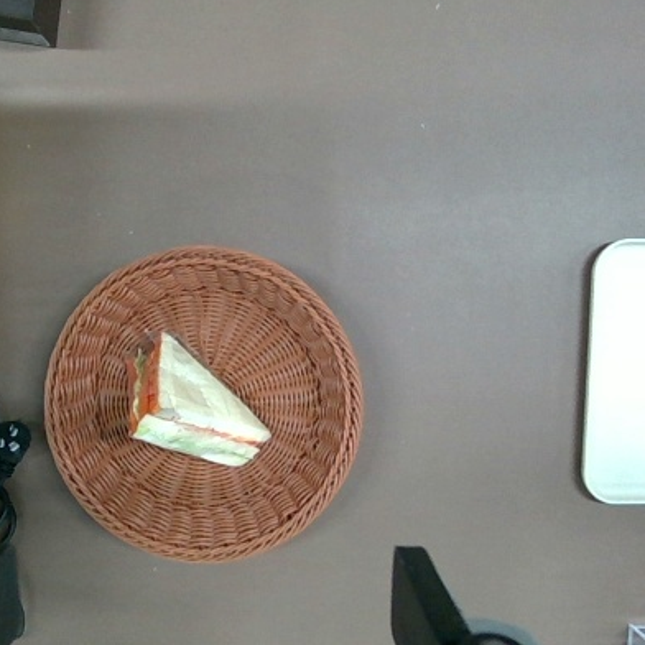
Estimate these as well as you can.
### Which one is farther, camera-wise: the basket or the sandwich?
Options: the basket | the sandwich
the basket

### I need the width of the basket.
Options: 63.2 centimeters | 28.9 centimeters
28.9 centimeters

